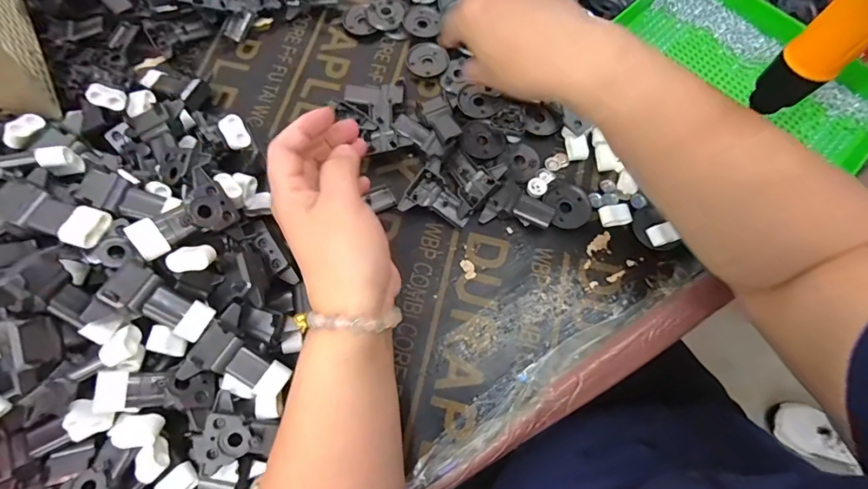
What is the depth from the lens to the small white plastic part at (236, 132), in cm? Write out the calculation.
Edges: (226, 115), (243, 149)
True span across the line of sight: about 3.0 cm
Span in the image = sqrt((243 - 226)^2 + (149 - 115)^2) = 38 px
Focal length: about 430 px
Depth = focal length * true span / span in the image = 430 * 3.0 / 38 = 33.9 cm
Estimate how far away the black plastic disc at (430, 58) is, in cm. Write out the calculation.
Edges: (406, 60), (450, 60)
True span across the line of sight: about 4.6 cm
Span in the image = 450 - 406 = 44 px
Depth = focal length * true span / span in the image = 430 * 4.6 / 44 = 45.0 cm
